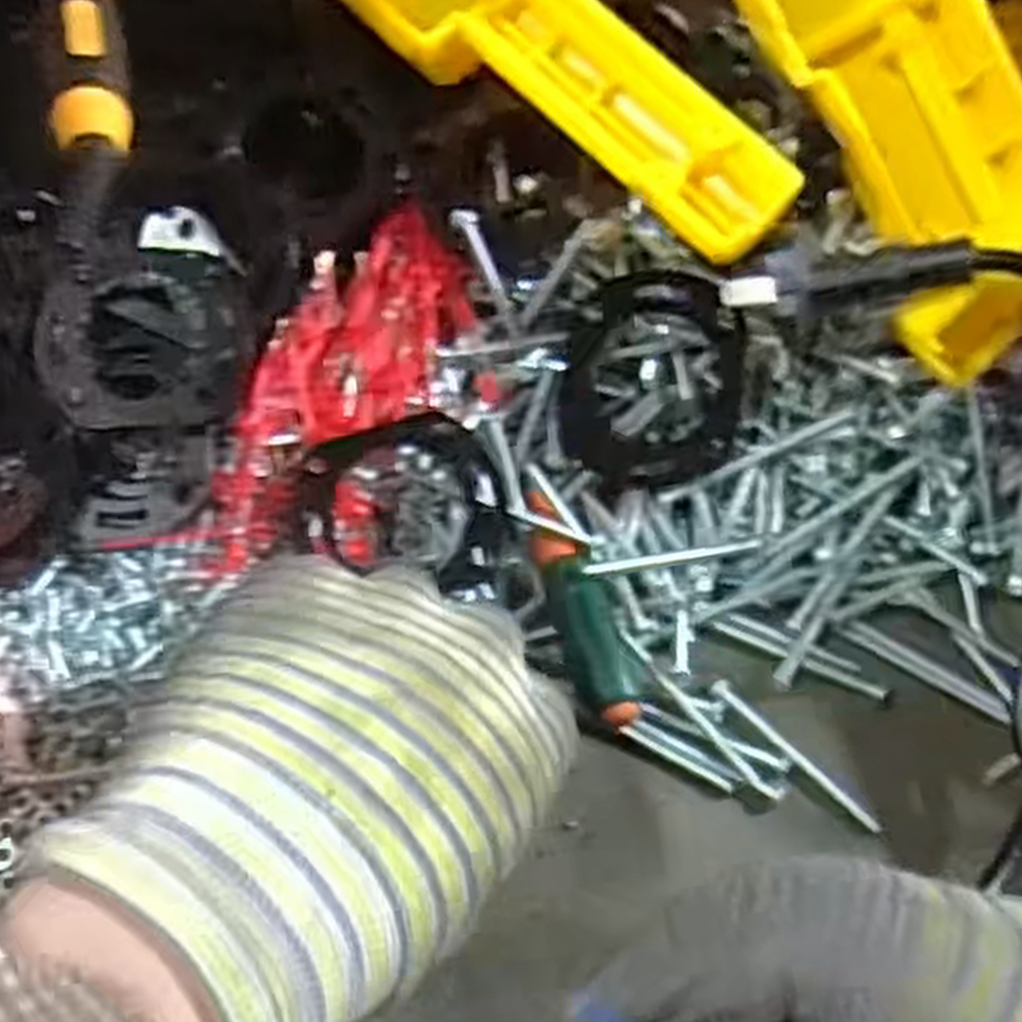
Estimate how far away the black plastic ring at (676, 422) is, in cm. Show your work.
Endpoints: (651, 268), (651, 492)
Real size ≈ 6.3 cm
Size in pixels = 492 − 268 = 224 px
Focal length ≈ 1210 px
Depth = focal length × real size / size in pixels = 1210 × 6.3 / 224 = 34.0 cm
